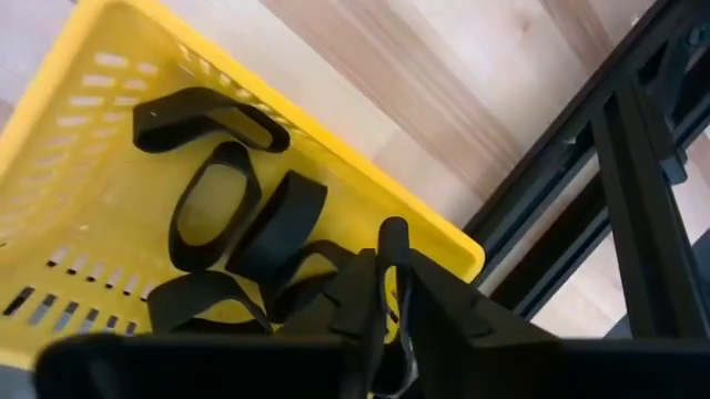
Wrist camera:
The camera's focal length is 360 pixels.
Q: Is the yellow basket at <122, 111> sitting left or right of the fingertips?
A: Left.
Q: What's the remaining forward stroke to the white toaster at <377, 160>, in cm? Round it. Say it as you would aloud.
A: Not in view.
